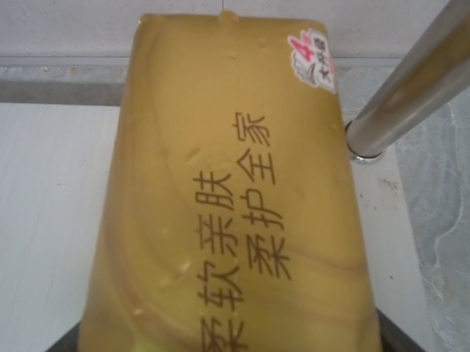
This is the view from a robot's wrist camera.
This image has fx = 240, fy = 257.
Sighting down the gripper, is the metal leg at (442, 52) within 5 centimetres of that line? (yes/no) No.
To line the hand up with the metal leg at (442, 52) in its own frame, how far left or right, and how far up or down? The gripper should go 76 millimetres to the right and 84 millimetres up.
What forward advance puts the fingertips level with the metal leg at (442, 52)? About 36 millimetres, forward only.
